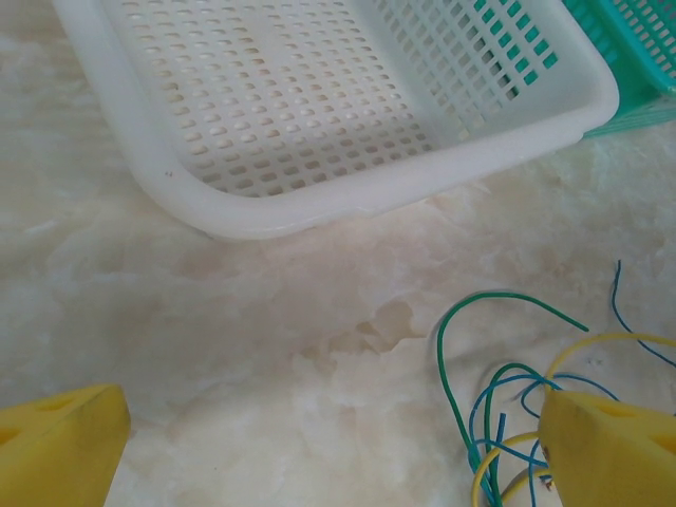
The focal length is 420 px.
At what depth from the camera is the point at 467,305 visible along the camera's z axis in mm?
271

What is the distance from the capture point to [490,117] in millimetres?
284

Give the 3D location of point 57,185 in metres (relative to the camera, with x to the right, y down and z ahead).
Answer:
(-0.141, -0.037, 0.212)

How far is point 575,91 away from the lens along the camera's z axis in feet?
0.78

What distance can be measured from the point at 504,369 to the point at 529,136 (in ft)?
0.48

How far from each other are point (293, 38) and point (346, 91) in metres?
0.06

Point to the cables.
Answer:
(501, 427)

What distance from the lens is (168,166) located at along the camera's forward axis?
12.2cm

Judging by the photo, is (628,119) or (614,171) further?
(614,171)

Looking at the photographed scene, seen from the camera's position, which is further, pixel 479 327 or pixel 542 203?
pixel 542 203

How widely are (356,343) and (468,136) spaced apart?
17.3cm

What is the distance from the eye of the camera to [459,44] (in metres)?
0.29

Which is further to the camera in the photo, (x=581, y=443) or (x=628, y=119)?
(x=628, y=119)

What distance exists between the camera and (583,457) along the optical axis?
80mm

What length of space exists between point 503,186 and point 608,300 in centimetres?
12.0

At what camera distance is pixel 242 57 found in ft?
0.91

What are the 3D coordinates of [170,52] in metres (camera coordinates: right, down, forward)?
(-0.101, -0.129, 0.259)

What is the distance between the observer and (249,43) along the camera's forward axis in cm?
28.5
